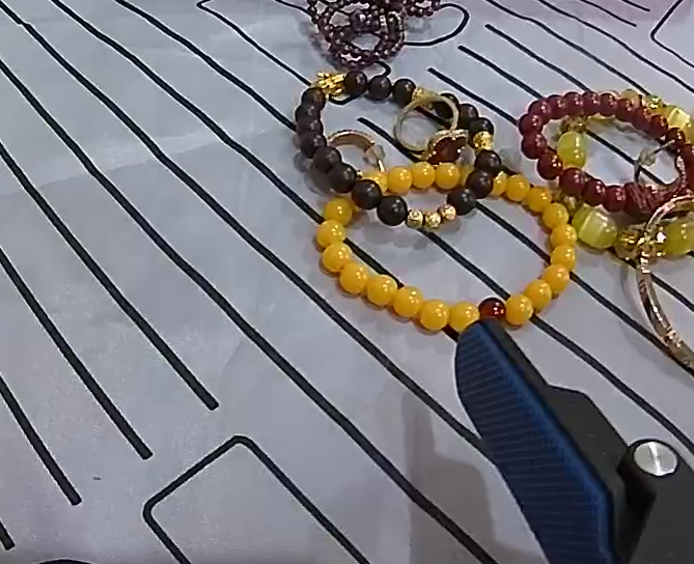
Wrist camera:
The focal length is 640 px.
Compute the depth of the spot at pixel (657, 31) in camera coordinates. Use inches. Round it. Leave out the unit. 9
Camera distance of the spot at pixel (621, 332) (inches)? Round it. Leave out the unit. 6
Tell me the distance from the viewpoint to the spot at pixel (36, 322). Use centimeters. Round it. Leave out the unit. 15
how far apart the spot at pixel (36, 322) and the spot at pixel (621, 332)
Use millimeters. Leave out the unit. 150
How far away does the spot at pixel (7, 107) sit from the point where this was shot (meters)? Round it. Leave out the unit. 0.18
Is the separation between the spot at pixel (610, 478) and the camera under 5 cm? no
